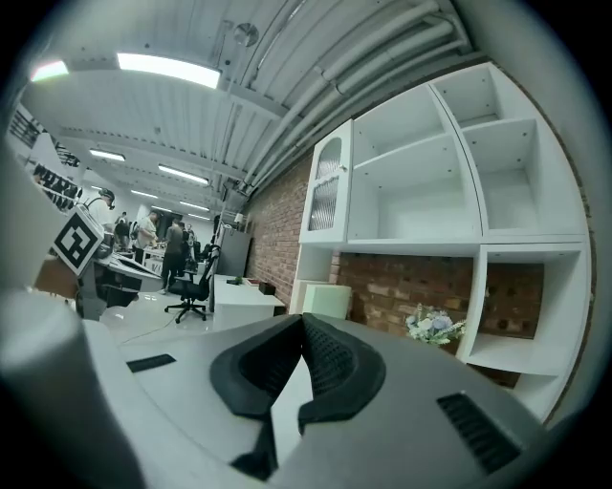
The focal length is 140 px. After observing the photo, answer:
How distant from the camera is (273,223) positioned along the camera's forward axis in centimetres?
198.3

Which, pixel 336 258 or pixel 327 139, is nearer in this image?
pixel 327 139

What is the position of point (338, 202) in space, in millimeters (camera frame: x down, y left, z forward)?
(-152, -140, 559)

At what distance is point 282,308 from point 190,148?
3.305 m

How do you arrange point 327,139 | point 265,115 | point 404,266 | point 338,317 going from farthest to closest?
point 265,115, point 327,139, point 338,317, point 404,266

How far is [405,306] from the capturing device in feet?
1.747

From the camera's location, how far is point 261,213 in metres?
2.550

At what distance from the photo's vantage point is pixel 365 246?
0.518 metres

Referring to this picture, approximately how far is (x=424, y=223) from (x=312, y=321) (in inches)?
25.13

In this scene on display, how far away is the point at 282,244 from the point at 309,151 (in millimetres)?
1163

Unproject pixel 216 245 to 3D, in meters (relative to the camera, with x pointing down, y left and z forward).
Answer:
(0.078, 1.349, 2.052)

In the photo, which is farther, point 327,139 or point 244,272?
point 244,272

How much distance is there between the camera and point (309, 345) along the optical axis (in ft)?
0.313

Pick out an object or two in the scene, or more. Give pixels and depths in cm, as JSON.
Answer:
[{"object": "door", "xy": [327, 195], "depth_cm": 64.7}]

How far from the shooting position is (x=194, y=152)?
2264 millimetres

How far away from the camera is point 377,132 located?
614mm

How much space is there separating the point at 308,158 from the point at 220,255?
2030 millimetres

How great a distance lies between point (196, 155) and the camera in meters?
2.360
